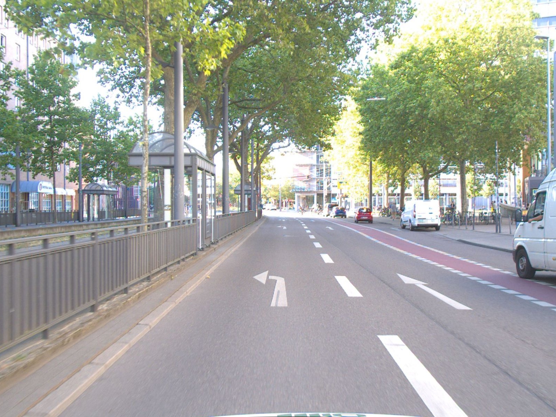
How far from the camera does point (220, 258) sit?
52.9 ft

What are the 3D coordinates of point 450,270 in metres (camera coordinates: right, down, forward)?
(4.45, 1.53, 14.39)

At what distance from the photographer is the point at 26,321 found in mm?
4943

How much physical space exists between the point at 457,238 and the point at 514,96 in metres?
18.1

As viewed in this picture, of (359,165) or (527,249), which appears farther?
(359,165)

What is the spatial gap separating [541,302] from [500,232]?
22930mm

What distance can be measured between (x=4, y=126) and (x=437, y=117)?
29.8 metres

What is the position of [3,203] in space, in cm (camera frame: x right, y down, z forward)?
(-2912, -52, 6028)

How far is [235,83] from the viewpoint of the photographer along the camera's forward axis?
1299 inches

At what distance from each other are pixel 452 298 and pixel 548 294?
214cm

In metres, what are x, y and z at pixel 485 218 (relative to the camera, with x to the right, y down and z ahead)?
(16.40, 0.77, 43.83)

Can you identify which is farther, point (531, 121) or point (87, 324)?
point (531, 121)

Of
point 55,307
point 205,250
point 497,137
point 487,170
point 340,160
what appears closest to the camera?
point 55,307

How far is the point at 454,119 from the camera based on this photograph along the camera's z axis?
48.3 metres

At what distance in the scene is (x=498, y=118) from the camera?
131 ft

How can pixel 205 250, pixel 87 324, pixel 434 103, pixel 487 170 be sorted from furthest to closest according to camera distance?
pixel 487 170 → pixel 434 103 → pixel 205 250 → pixel 87 324

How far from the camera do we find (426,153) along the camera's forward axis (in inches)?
1612

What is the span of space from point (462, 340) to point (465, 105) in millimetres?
43518

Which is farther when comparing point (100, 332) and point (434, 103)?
point (434, 103)

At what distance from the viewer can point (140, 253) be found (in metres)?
9.02

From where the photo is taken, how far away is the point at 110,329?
6.76 m

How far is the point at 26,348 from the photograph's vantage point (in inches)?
198

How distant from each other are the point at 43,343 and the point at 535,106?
41.7 m
